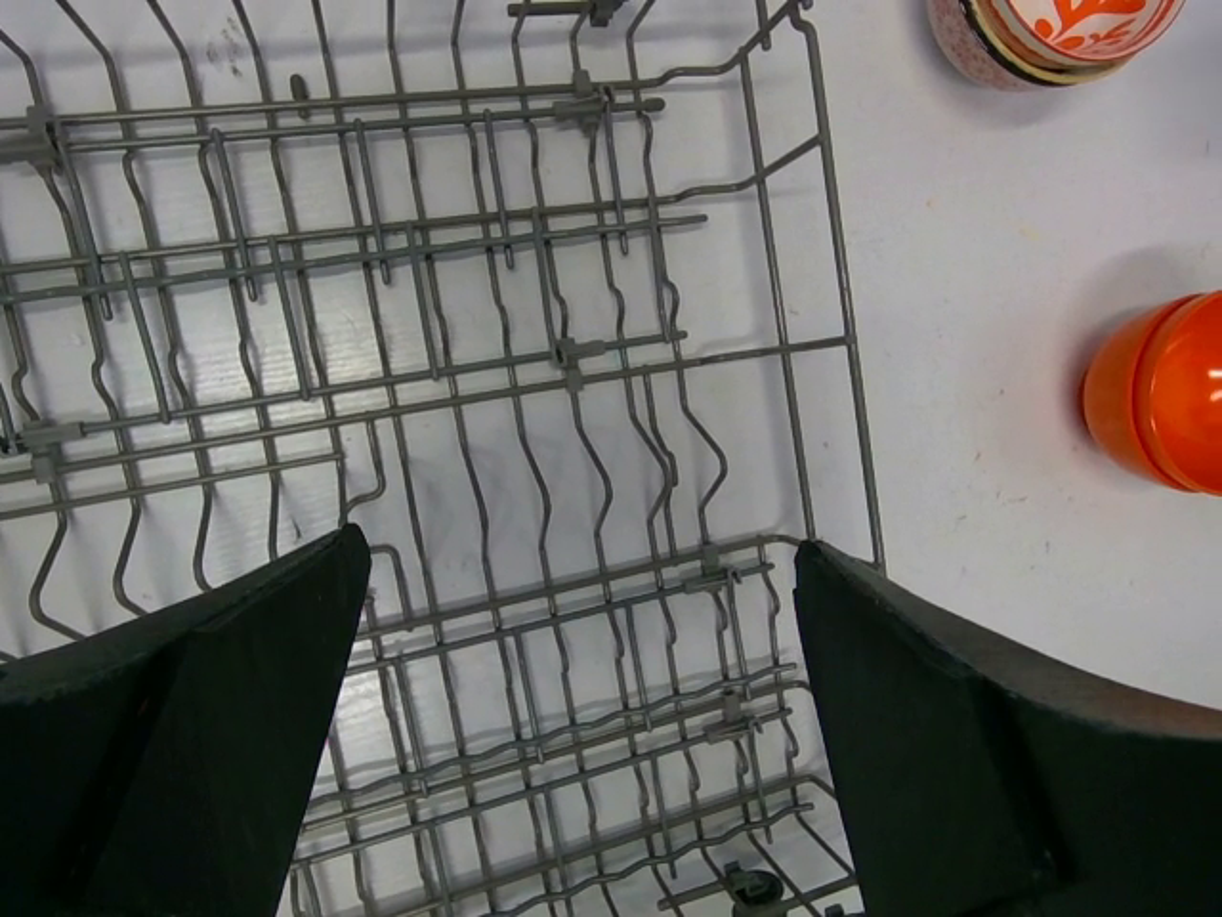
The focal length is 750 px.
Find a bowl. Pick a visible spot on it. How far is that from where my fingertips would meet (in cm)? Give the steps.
Where the fingertips would meet: at (578, 552), depth ≈ 14.9 cm
Bowl: at (1177, 405), depth ≈ 40.6 cm
Forward = object depth - fingertip depth = 40.6 - 14.9 = 25.7 cm
Right of the fingertips ≈ 31.9 cm
Down from the fingertips ≈ -4.9 cm
Straight-line distance = √(forward² + right² + down²) = √(25.7² + 31.9² + (-4.9)²) = 41.3 cm
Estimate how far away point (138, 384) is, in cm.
32.5
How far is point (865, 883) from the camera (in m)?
0.108
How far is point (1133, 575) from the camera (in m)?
0.479
